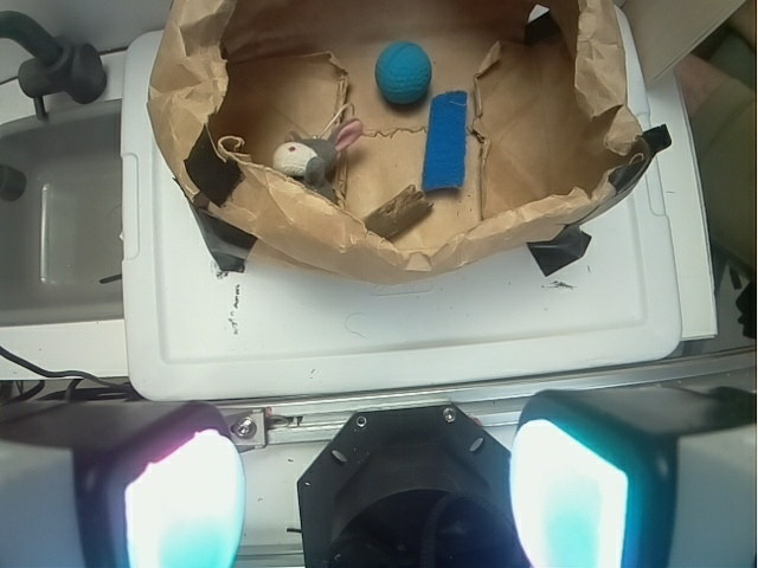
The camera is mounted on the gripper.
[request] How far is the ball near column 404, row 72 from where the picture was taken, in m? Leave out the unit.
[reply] 0.26
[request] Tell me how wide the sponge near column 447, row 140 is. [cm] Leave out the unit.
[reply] 3
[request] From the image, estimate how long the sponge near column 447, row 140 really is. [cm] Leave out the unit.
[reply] 7
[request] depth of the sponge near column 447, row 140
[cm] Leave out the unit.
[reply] 27
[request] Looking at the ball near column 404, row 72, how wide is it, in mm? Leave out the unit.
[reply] 40
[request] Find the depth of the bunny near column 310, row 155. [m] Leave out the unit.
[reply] 0.24
